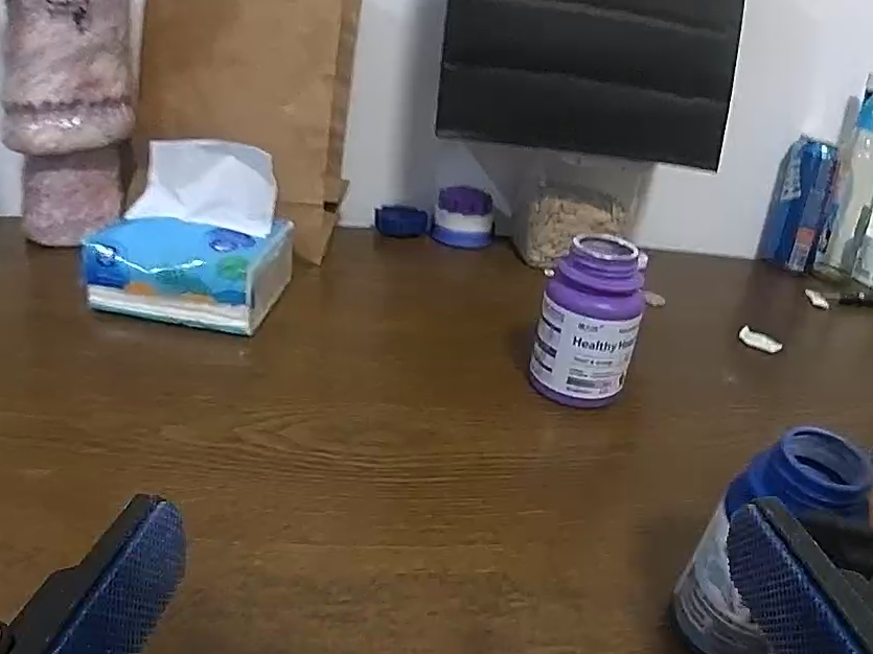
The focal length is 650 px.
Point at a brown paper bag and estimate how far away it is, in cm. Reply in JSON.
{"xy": [247, 51], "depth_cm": 51.2}
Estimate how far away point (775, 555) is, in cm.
9.0
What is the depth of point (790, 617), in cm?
8.2
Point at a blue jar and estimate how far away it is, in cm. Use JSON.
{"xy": [816, 471], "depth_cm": 21.0}
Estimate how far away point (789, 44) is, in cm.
62.8
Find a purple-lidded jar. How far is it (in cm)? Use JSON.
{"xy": [595, 293], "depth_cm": 38.0}
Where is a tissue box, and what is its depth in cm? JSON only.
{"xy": [147, 269], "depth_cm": 41.0}
